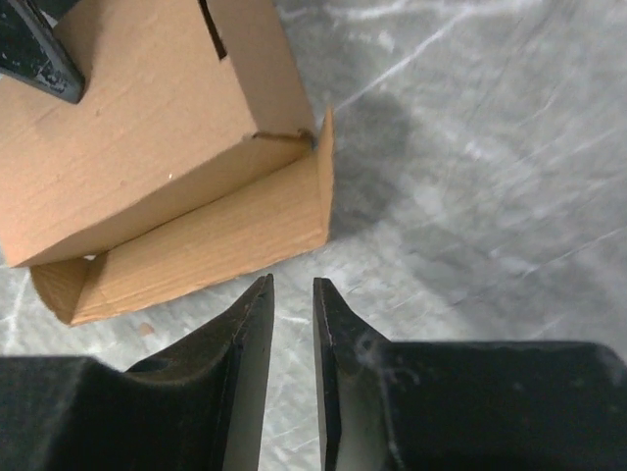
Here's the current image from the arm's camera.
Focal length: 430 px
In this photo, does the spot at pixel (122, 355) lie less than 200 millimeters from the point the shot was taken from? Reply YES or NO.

NO

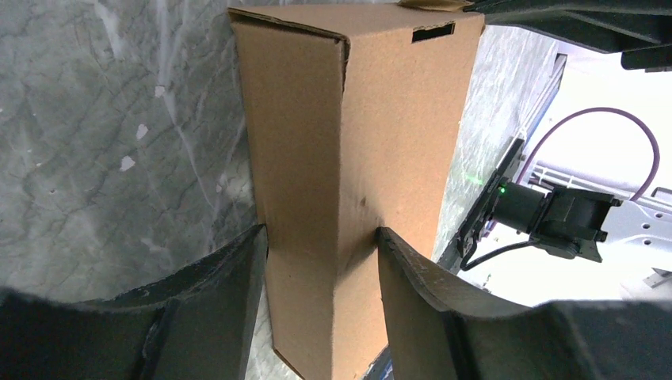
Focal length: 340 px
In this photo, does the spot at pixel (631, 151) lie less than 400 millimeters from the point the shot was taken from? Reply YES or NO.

NO

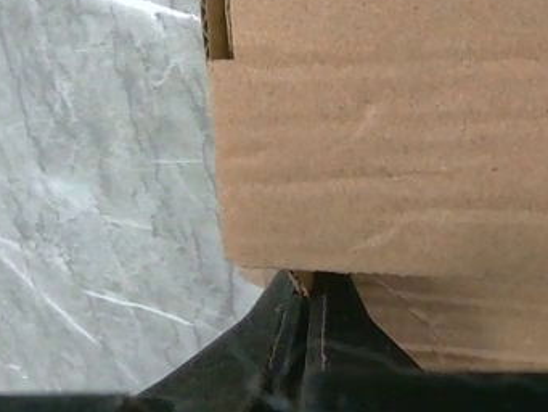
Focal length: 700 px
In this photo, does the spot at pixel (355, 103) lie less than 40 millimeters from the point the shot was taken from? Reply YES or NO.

NO

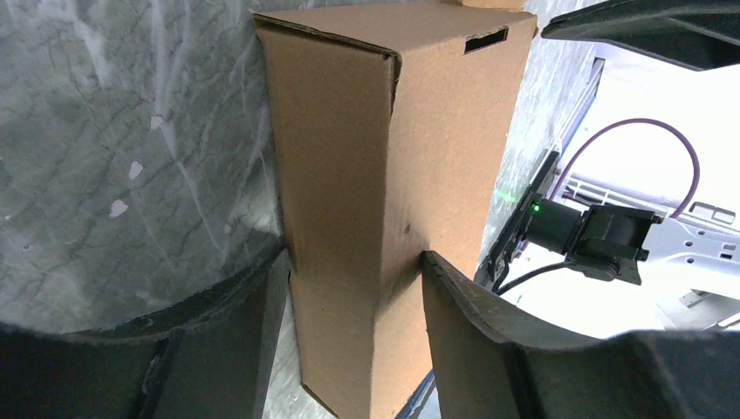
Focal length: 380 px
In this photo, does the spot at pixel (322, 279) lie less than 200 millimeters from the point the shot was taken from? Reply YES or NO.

YES

